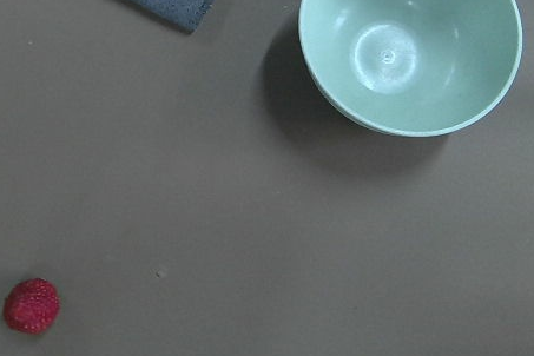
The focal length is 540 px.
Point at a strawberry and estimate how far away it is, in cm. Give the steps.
Pixel: (33, 305)
Opposite edges: (6, 297), (58, 314)
Size in pixels = sqrt((58 - 6)^2 + (314 - 297)^2) = 55 px
Actual size: about 3.2 cm
Depth = focal length * actual size / size in pixels = 540 * 3.2 / 55 = 31.4 cm
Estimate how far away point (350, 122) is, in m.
0.373
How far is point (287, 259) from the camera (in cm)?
35.2
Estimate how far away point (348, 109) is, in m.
0.315
